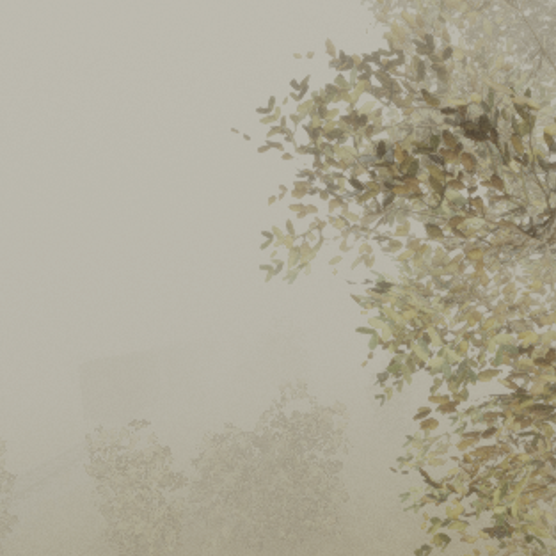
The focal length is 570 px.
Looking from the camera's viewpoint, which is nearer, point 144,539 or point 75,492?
point 144,539

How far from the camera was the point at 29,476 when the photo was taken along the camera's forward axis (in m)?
26.5

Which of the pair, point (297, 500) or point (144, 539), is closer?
point (144, 539)

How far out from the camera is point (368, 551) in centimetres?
1512

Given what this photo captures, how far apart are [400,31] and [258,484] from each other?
13961mm

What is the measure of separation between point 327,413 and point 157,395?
2949cm

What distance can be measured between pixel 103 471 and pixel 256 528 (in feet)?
15.1

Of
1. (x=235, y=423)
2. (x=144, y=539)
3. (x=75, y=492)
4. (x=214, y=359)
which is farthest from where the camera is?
(x=214, y=359)

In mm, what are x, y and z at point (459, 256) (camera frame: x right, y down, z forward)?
(1262, -126, 4084)

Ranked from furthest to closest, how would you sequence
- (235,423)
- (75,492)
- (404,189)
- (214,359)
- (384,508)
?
(214,359)
(235,423)
(75,492)
(384,508)
(404,189)

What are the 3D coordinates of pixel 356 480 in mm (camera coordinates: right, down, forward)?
(2871, 7671, 20931)

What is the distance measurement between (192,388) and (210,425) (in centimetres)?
1011

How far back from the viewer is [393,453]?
2446cm

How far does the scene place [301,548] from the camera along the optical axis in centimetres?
1561

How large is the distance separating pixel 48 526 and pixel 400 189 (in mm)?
20583

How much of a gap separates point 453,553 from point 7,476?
11985 mm

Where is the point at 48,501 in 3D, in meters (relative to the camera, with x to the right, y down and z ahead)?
(-9.04, 8.88, 21.36)

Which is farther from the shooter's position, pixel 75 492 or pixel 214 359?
pixel 214 359
